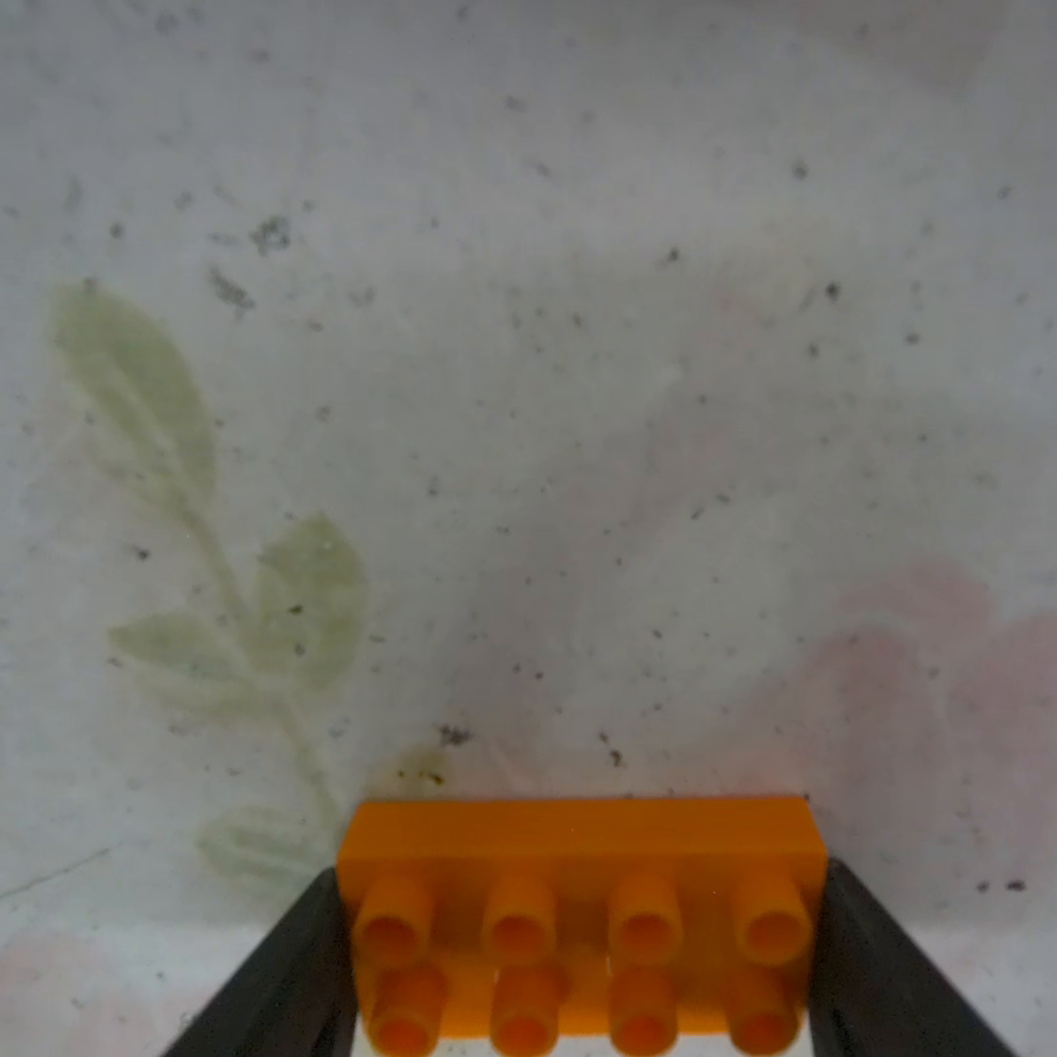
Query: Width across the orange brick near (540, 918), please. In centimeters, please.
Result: 3.1 cm
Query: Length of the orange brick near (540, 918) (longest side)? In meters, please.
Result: 0.059 m
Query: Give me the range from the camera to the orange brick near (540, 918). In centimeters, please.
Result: 8.1 cm
